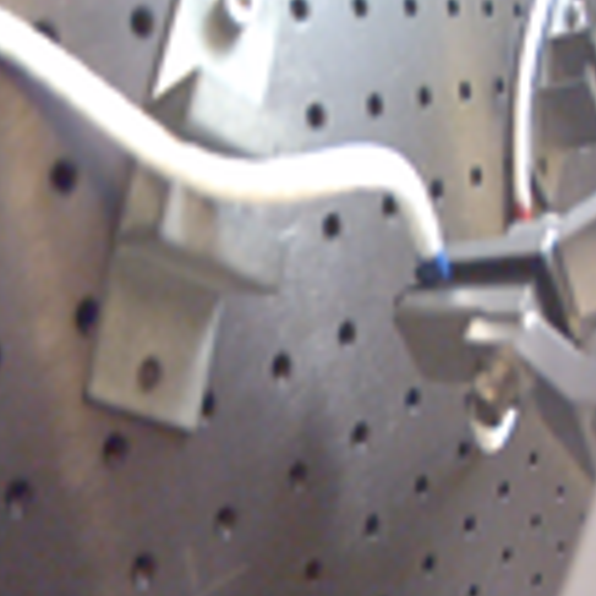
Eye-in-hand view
measured depth of the grey bracket at (188, 243): 4.2 inches
closer: the spot at pixel (243, 544) or the spot at pixel (489, 565): The spot at pixel (243, 544)
the spot at pixel (57, 243) distance from lens: 4.6 inches
